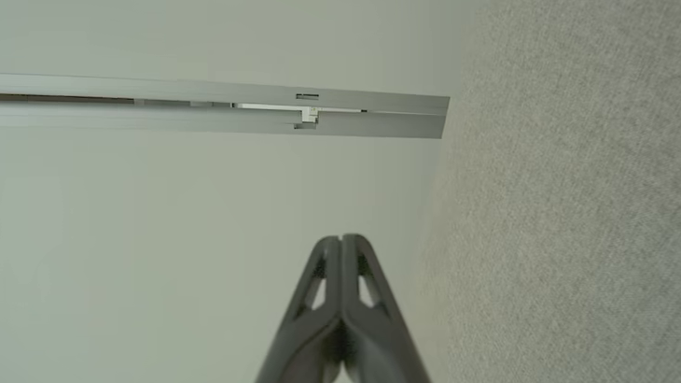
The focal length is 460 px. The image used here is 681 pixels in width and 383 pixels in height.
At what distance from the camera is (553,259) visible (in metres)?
0.230

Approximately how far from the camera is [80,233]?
82.4 centimetres

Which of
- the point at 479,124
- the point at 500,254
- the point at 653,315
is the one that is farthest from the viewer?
the point at 479,124

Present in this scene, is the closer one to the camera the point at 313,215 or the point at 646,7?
the point at 646,7

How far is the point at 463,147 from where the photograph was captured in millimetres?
367

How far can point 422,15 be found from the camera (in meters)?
0.673

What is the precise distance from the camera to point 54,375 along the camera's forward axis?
100.6cm

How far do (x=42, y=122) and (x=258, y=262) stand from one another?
0.436m

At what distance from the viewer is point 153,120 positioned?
2.400ft

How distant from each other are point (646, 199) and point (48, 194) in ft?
2.845

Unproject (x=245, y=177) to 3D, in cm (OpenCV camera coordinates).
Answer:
(-16.3, -2.4, 79.3)

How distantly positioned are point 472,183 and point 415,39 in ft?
1.354

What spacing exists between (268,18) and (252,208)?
0.328m

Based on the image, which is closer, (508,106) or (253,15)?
(508,106)

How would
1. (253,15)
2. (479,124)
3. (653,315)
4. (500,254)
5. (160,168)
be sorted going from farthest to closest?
(160,168) → (253,15) → (479,124) → (500,254) → (653,315)

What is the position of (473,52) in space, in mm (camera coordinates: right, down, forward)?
(103, -107, 364)

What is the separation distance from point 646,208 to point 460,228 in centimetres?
18.4

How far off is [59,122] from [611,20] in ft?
2.497

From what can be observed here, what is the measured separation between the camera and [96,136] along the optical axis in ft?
2.416

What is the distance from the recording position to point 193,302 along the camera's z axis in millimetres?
928

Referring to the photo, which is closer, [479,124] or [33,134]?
[479,124]

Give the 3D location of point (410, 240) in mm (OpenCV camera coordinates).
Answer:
(135, 95, 881)

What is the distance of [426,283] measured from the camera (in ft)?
1.443
